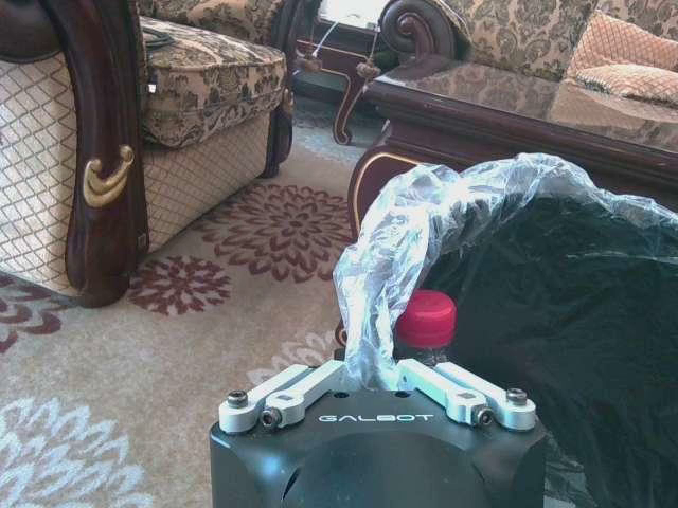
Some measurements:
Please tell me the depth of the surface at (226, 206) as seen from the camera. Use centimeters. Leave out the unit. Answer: 126.9
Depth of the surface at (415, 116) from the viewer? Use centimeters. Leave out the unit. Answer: 58.7
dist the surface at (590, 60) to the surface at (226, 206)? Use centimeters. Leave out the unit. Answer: 177.6
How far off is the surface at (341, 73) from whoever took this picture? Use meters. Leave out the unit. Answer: 1.841
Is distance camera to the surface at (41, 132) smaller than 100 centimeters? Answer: yes
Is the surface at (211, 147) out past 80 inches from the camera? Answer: no
